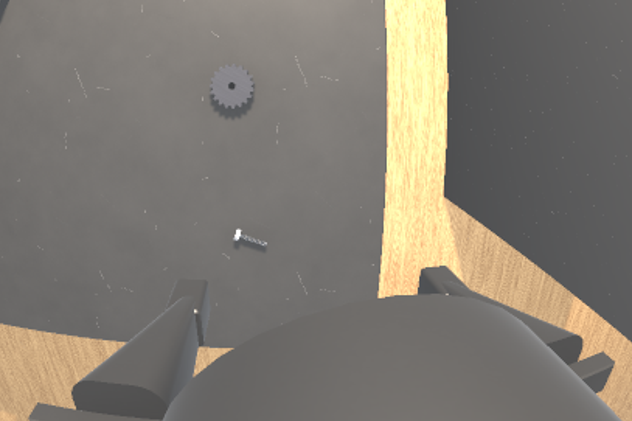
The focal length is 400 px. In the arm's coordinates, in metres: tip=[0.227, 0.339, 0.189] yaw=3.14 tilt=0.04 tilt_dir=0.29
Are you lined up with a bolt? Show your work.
Bolt: at (243, 236)
Spot straight below the gripper: (287, 147)
Gap right in the picture ~ -0.046 m
Gap up in the picture ~ -0.091 m
Picture right, in the arm's axes = (cos(yaw), sin(yaw)) = (cos(3.14), sin(3.14)) = (-1.000, 0.002)
Picture up, in the arm's axes = (-sin(yaw), cos(yaw)) = (-0.002, -1.000)
Move = gap right * picture right + gap up * picture up = -0.046 * (-1.000, 0.002) + (-0.091) * (-0.002, -1.000) = (0.046, 0.091) m
New position = tip + move = (0.227, 0.339) + (0.046, 0.091) = (0.273, 0.430) m
Length of the move = sqrt(0.046**2 + 0.091**2) = 0.102 m
Lined up (within 0.02 m)? 0.102 >= 0.02, so no
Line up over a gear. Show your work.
Gear: at (224, 86)
Spot straight below the gripper: (287, 147)
Gap right in the picture ~ -0.058 m
Gap up in the picture ~ 0.062 m
Picture right, in the arm's axes = (cos(yaw), sin(yaw)) = (cos(3.14), sin(3.14)) = (-1.000, 0.002)
Picture up, in the arm's axes = (-sin(yaw), cos(yaw)) = (-0.002, -1.000)
Move = gap right * picture right + gap up * picture up = -0.058 * (-1.000, 0.002) + 0.062 * (-0.002, -1.000) = (0.058, -0.062) m
New position = tip + move = (0.227, 0.339) + (0.058, -0.062) = (0.285, 0.277) m
Length of the move = sqrt(0.058**2 + (-0.062)**2) = 0.085 m
Lined up before moving (within 0.02 m)? 0.085 >= 0.02, so no
